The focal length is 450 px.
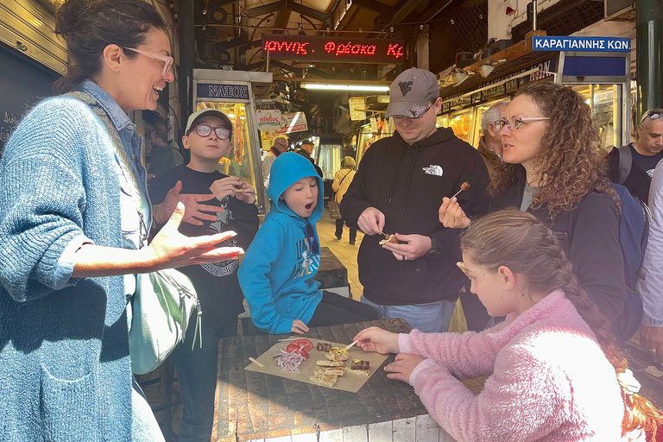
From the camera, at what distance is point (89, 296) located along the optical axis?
1.12 metres

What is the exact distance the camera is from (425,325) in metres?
2.37

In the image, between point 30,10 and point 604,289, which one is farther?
point 30,10

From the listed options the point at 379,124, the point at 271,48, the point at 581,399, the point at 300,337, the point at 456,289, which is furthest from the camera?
the point at 379,124

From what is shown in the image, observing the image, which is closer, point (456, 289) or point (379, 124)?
point (456, 289)

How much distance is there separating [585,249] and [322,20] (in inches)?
444

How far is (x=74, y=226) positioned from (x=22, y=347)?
320 mm

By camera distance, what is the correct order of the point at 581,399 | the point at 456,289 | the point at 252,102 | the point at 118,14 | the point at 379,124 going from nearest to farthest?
the point at 581,399 → the point at 118,14 → the point at 456,289 → the point at 252,102 → the point at 379,124

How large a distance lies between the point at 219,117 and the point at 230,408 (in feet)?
6.09

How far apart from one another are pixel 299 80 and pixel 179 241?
29.6 ft

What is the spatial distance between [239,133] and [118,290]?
16.9 feet

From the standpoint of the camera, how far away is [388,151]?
2.59 m

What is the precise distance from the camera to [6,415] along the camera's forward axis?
3.42ft

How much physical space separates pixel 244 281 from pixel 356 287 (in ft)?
13.9

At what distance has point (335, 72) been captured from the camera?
42.6 ft

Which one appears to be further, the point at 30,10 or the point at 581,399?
the point at 30,10

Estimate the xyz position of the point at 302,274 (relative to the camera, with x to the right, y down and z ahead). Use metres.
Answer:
(-0.15, 0.28, 2.39)

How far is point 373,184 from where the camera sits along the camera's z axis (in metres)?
2.60

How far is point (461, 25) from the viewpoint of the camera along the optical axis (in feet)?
28.4

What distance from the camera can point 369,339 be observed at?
1712 millimetres

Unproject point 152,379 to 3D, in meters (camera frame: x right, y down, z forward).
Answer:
(-1.26, 1.11, 3.17)

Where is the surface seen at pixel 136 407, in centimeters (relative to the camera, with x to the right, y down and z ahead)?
(-56, 54, 130)

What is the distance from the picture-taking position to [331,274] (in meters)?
3.37
